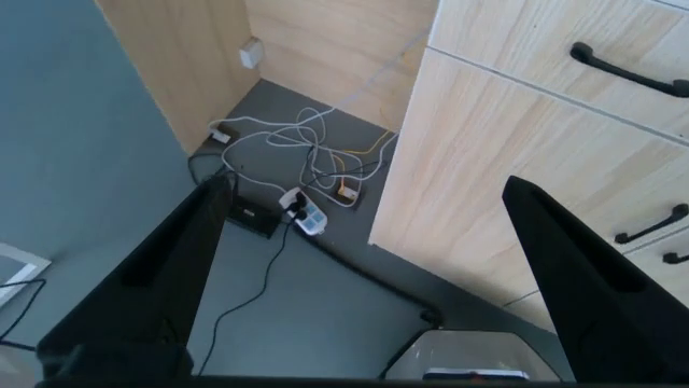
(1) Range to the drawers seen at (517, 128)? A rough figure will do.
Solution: About 54 centimeters.
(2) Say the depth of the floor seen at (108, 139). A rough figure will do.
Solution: About 128 centimeters.
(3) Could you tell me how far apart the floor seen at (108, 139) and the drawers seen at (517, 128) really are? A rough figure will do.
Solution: About 132 centimeters.
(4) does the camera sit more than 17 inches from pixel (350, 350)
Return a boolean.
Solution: True
